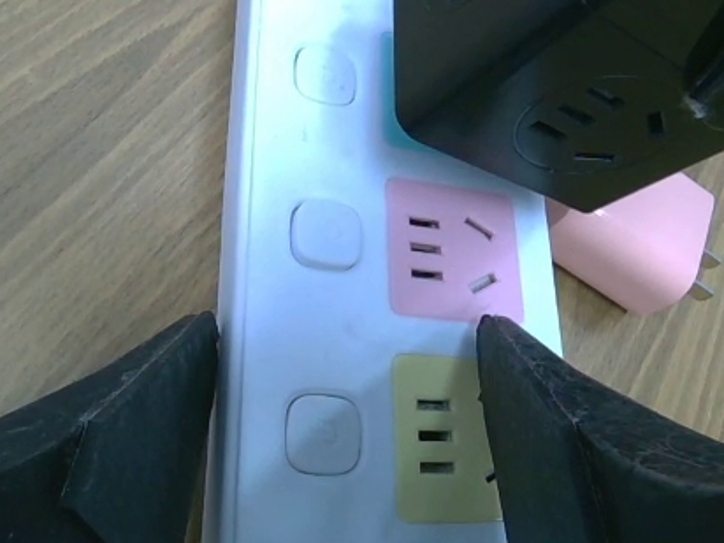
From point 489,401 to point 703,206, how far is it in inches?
4.07

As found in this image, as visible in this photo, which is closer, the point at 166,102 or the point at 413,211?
the point at 413,211

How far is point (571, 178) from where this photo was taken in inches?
5.64

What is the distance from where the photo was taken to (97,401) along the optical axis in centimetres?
9.7

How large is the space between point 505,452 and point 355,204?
6.1 cm

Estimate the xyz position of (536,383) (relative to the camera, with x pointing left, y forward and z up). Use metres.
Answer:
(-0.026, 0.103, -0.017)

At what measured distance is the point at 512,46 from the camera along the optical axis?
0.358 feet

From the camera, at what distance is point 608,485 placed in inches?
2.81

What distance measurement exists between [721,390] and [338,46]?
0.511ft

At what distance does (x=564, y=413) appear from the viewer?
90 mm

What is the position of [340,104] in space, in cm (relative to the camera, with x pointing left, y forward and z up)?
(0.5, 15.9, 3.9)

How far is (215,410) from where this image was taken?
5.57 inches

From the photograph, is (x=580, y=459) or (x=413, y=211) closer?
(x=580, y=459)

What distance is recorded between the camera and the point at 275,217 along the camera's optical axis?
0.476ft

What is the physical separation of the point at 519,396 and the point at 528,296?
0.05 metres

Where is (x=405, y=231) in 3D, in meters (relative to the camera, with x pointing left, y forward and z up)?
(-0.010, 0.154, 0.009)

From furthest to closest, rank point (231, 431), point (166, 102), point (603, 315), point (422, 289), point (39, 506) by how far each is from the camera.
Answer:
point (603, 315) > point (166, 102) > point (422, 289) > point (231, 431) > point (39, 506)

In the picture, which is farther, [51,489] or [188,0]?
[188,0]

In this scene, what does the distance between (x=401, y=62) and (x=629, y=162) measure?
0.162 ft

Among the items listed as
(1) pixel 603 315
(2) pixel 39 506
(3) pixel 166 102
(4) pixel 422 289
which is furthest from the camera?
(1) pixel 603 315

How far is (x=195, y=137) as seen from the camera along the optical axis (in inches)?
7.01

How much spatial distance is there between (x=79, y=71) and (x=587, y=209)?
0.13 meters

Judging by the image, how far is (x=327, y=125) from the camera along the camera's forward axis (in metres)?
0.16
